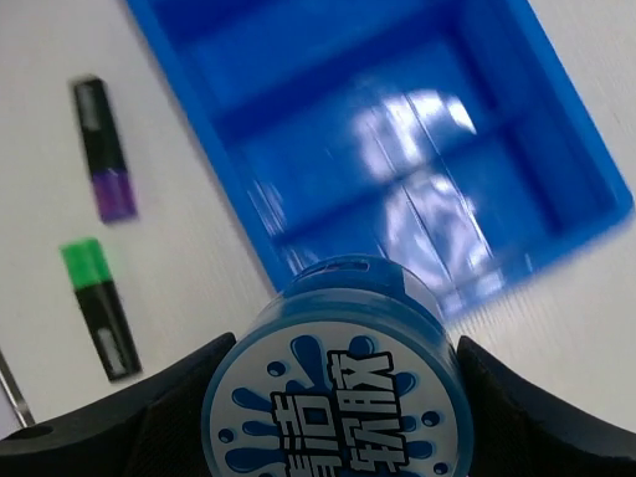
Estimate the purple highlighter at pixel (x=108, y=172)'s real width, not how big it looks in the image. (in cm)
About 2.4 cm.
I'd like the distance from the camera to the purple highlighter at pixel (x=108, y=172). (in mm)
342 mm from the camera.
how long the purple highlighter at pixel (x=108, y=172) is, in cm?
10.7 cm or so.
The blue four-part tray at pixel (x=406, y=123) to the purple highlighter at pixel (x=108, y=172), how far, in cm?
About 21.4 cm apart.
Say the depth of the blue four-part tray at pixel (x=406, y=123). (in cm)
Roughly 34.8 cm.
